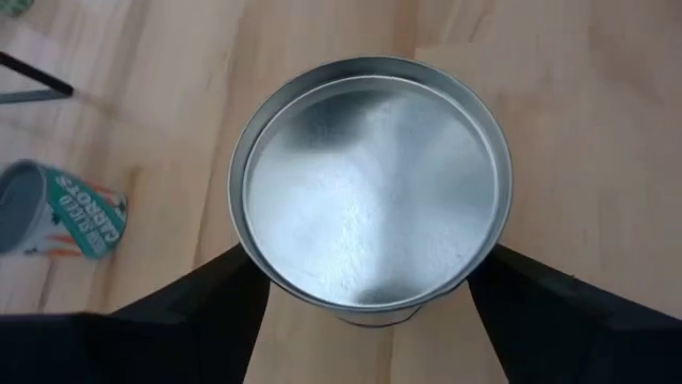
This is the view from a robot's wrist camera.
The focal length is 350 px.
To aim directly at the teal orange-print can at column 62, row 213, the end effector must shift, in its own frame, down.
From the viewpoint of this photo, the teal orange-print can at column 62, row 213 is 0.22 metres away.
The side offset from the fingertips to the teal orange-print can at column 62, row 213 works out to 0.19 metres left.
